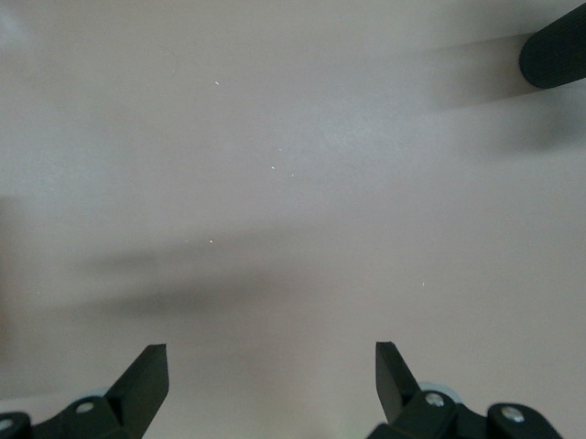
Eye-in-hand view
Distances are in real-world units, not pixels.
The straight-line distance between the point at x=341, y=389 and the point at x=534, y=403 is 0.367m.
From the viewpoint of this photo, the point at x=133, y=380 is 0.122m away.
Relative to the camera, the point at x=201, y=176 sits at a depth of 0.628m.
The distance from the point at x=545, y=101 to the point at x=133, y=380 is 0.723m.
